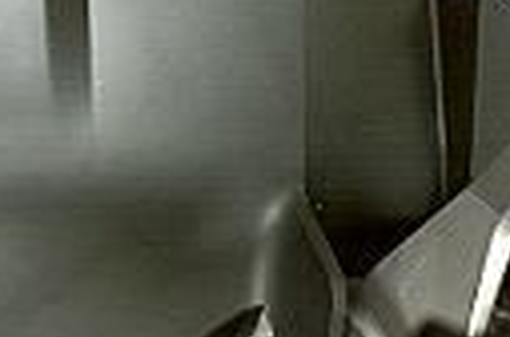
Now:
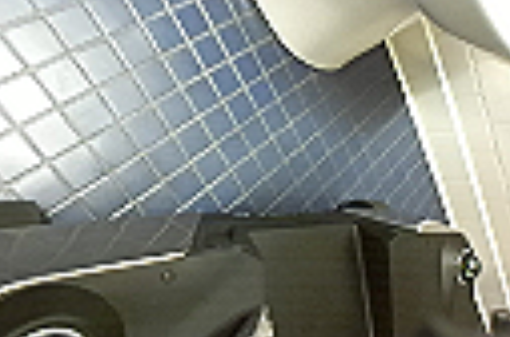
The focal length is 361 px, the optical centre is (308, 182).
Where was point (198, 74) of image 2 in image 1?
out of view
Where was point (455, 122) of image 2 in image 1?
out of view
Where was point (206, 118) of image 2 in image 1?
out of view
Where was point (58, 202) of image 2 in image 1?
out of view
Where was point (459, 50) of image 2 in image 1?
out of view
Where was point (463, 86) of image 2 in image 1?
out of view
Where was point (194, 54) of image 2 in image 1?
out of view
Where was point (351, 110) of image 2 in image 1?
out of view
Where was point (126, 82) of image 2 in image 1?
out of view
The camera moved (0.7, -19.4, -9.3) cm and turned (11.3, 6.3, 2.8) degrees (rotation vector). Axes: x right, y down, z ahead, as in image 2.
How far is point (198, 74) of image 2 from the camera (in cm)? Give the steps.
In image 1: out of view, so can't triangulate
Depth ≈ 57.6 cm
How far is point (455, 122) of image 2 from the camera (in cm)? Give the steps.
In image 1: out of view, so can't triangulate
Depth ≈ 88.5 cm
